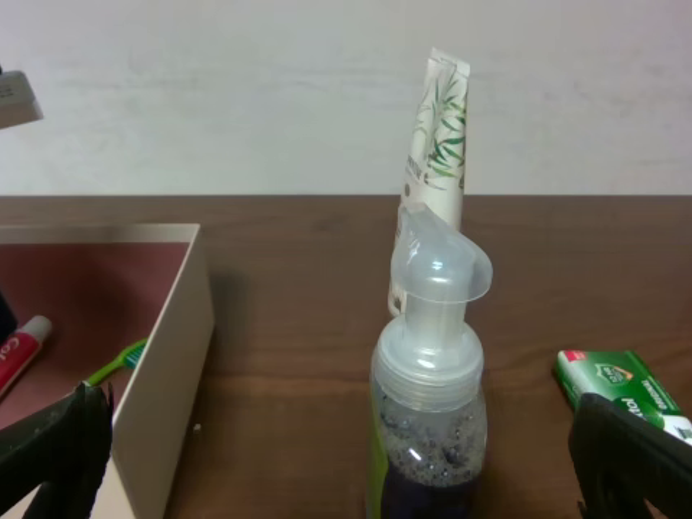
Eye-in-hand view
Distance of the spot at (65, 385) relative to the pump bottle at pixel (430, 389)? Roughly 11.0 in.
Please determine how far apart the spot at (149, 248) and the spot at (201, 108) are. approx 10.7 in
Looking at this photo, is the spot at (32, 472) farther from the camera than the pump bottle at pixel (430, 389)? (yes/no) No.
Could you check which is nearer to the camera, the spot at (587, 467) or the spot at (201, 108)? The spot at (587, 467) is in front.
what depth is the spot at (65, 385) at 12.6 in, roughly.
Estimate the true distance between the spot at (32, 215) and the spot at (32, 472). Somewhere around 23.4 in.
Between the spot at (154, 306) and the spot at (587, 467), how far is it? ~13.7 in
